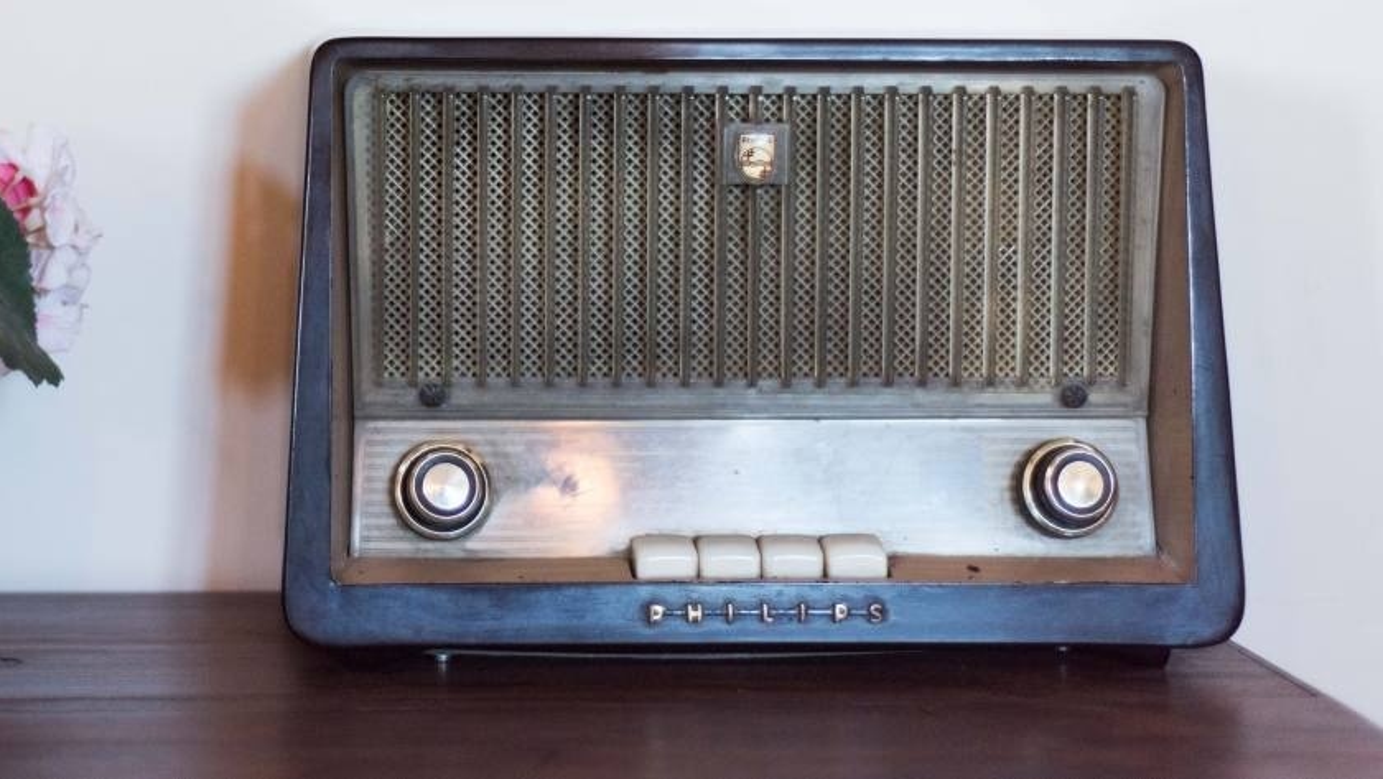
depth of the vintage radio
Answer in centimetres. 115.6 centimetres.
How far away from the viewer does the spot at <79, 529> sit? Answer in centimetres. 126.7 centimetres.
Looking at this photo, what's the depth of the spot at <359, 461>? Answer in centimetres. 114.2 centimetres.
the spot at <987, 313> further than 140 centimetres from cam
Reply YES or NO. NO.
Report the depth value at the spot at <1021, 435>. Answer in centimetres. 115.4 centimetres.
